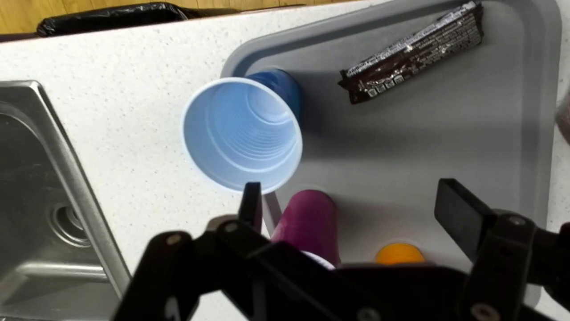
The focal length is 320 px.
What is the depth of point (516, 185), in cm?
34.8
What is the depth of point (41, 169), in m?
0.624
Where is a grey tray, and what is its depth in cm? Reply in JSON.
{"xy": [460, 124], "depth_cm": 32.7}
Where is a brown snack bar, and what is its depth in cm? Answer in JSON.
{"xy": [452, 34], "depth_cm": 26.9}
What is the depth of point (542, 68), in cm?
28.3
